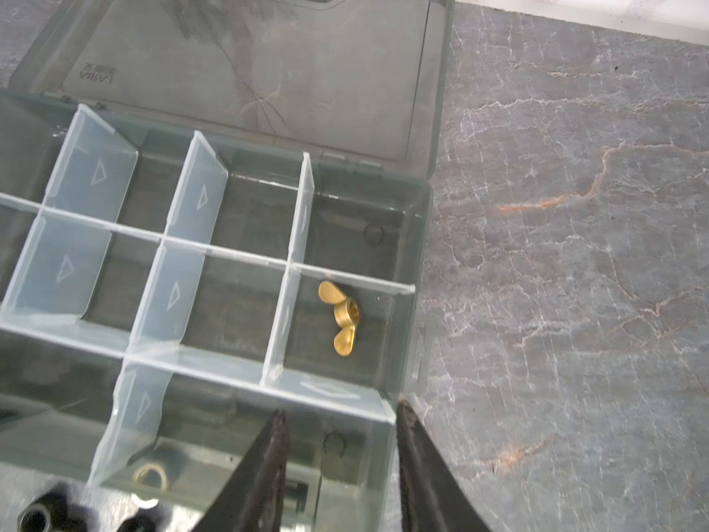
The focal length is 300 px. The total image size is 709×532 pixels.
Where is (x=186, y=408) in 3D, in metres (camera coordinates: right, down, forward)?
(-0.117, 0.092, 0.201)

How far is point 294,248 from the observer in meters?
0.17

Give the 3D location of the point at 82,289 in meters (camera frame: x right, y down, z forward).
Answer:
(-0.192, 0.015, 0.198)

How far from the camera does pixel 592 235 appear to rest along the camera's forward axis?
0.25 metres

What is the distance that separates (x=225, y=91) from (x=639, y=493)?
0.41 m

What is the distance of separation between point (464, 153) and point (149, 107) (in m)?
0.26

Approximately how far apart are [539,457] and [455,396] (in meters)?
0.07

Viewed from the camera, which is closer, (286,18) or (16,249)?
(16,249)

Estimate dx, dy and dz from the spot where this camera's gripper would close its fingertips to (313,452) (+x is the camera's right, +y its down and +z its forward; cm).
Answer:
(-2.7, 6.8, 10.8)

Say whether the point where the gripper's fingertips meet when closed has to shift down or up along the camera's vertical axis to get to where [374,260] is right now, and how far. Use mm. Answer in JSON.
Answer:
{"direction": "up", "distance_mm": 53}

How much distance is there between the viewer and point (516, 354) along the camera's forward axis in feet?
0.75

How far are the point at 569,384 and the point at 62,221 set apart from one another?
0.36 metres

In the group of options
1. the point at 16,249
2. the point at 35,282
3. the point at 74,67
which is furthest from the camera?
the point at 74,67

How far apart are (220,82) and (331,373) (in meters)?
0.24

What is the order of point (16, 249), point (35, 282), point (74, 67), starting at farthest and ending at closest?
point (74, 67) > point (16, 249) > point (35, 282)

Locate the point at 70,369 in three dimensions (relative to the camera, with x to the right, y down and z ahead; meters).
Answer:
(-0.201, 0.068, 0.198)

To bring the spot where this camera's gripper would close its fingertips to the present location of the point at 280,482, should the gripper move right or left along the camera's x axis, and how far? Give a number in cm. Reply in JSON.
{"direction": "left", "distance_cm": 2.0}

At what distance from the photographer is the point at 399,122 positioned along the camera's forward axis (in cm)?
24.8

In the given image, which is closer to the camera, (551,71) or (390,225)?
(390,225)

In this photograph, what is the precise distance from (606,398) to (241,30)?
0.40 metres

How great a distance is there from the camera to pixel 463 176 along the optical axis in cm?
24.6

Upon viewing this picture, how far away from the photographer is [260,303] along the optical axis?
21.3 centimetres

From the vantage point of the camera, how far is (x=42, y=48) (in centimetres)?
23.8

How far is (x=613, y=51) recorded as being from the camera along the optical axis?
277 mm

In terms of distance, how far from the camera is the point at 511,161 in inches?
9.91

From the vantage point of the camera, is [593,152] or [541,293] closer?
[541,293]

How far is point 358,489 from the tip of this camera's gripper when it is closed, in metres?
0.14
